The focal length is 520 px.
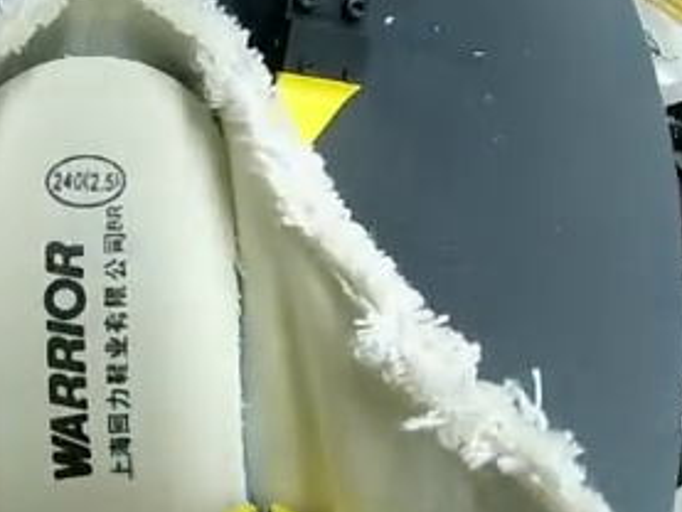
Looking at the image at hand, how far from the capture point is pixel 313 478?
0.313ft

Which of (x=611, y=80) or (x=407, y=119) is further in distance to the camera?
(x=611, y=80)

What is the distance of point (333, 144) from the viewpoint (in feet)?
0.497

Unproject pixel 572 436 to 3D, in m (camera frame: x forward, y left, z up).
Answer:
(0.183, -0.094, -0.068)

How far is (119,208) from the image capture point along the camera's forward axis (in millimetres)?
95

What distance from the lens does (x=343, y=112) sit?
6.09 inches

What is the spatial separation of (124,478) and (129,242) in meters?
0.046

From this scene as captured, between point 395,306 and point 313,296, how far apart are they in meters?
0.017

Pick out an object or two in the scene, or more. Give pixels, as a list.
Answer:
- cream insole (87,360)

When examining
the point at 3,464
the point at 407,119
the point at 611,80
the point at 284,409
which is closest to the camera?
the point at 3,464

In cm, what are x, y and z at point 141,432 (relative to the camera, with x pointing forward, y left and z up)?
(8.9, 3.7, -3.3)

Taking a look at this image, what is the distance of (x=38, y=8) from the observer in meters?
0.082

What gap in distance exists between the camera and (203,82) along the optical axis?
4.12 inches

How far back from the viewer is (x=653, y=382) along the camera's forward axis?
8.46 inches

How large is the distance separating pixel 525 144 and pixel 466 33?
0.156 feet

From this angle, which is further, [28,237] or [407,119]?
[407,119]

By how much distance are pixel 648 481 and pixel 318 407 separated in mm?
214

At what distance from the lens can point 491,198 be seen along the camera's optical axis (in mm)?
176
